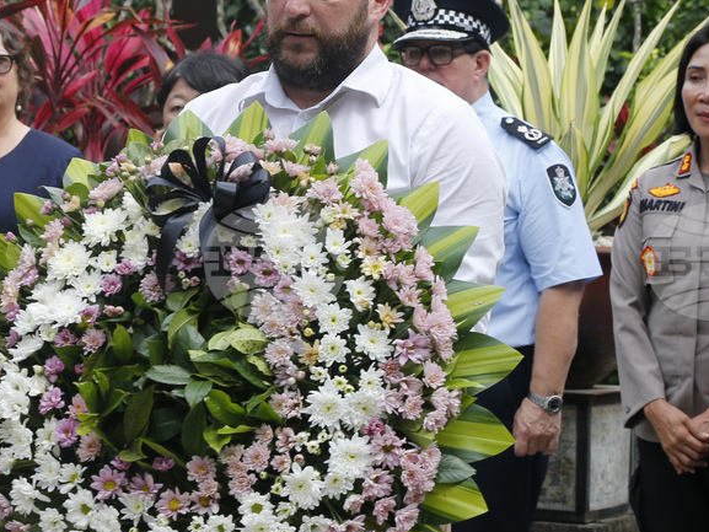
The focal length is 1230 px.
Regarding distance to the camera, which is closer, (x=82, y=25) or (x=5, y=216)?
(x=5, y=216)

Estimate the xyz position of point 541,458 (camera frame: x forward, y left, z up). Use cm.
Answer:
(341, -51, -53)

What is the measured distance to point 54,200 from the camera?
1.71 m

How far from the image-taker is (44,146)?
323cm

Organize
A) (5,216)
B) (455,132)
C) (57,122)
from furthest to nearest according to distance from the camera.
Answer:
(57,122) → (5,216) → (455,132)

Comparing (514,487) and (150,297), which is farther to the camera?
(514,487)

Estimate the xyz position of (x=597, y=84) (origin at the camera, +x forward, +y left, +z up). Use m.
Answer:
(4.79, -0.93, 0.70)

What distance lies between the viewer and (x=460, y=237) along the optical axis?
1.70 m

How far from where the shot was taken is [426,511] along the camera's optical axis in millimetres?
1559

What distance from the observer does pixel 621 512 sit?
3.96 m

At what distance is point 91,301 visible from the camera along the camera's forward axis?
154cm

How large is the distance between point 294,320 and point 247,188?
0.59 feet

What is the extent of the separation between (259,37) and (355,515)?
6.57 metres

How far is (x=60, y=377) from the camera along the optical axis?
1.53 meters

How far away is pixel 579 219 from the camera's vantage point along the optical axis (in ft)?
10.9

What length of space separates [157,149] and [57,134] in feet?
10.3

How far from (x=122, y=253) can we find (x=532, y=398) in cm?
183

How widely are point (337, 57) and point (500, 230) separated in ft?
1.32

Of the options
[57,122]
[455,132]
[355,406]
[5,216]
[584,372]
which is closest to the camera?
[355,406]

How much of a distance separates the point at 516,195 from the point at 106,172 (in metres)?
1.80

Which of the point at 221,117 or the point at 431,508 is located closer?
the point at 431,508

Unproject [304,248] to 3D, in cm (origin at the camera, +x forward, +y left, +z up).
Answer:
(152, 6, 2)

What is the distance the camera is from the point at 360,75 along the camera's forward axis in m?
2.04
